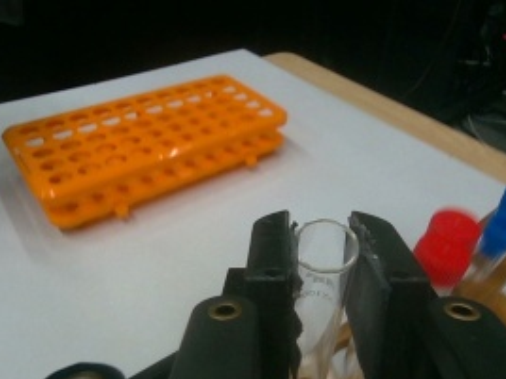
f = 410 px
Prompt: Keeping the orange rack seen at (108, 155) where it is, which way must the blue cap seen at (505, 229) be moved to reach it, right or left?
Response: left

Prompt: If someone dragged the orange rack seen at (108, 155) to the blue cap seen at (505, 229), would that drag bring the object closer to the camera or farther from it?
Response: closer

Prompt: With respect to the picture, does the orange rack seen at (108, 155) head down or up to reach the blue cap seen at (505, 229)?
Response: down

